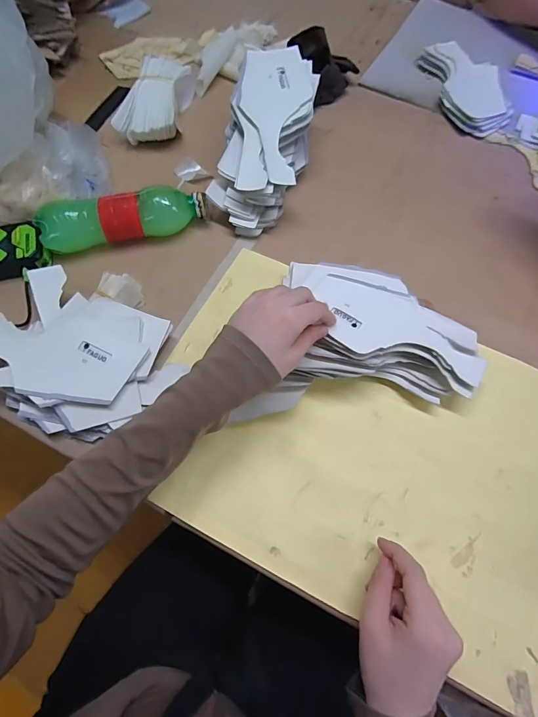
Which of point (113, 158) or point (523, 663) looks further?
point (113, 158)

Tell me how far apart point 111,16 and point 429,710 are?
104.0cm

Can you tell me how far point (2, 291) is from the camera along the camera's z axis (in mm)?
455

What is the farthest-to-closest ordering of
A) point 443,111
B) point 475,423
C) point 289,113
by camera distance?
point 443,111 > point 289,113 > point 475,423

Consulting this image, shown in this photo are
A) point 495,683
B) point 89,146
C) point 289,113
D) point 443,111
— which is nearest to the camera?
point 495,683

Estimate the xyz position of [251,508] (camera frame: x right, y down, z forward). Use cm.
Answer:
(-1.7, 14.7, 36.9)

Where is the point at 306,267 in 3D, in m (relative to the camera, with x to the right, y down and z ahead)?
(0.041, -0.100, 0.417)

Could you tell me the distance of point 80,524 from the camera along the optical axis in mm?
292

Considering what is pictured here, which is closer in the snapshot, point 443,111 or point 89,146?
point 89,146

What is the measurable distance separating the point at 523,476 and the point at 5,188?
0.671m

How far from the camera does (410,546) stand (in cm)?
35.4

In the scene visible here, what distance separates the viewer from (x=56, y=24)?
1.912 ft

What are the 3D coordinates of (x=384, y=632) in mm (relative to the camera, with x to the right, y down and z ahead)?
(89, 210, 289)

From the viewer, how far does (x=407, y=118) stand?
578mm

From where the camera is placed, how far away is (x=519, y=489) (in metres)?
0.373

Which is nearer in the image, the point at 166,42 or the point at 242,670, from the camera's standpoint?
the point at 242,670

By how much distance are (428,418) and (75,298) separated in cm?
40.3

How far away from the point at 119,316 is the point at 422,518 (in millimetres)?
375

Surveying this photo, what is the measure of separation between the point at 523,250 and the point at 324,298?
0.970 feet

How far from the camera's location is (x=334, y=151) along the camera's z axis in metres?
0.552

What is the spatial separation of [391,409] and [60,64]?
735 mm

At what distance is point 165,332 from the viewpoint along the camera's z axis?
0.416 m

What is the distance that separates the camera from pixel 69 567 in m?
0.297
